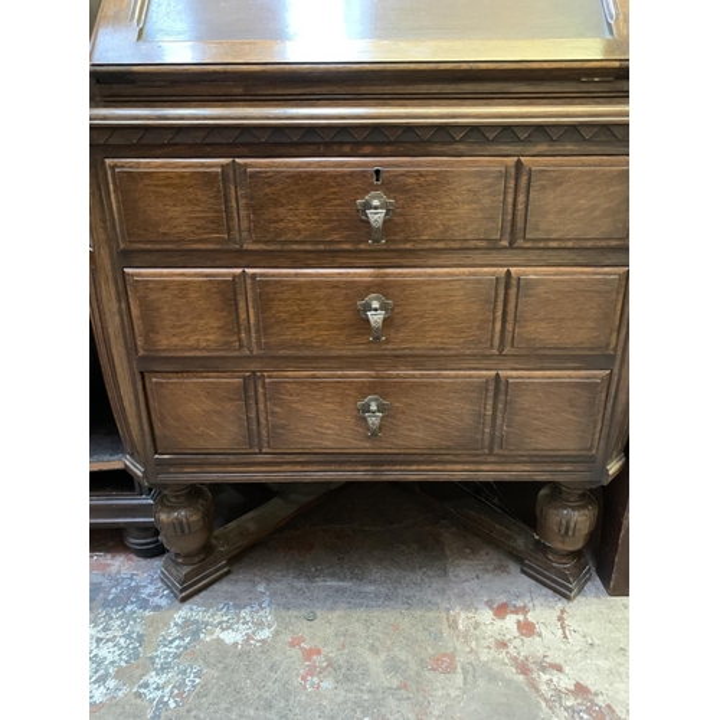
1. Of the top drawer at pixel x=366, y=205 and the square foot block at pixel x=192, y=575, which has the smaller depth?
top drawer
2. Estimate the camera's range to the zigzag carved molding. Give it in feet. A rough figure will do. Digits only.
5
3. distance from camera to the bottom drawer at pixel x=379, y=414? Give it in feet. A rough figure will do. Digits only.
5
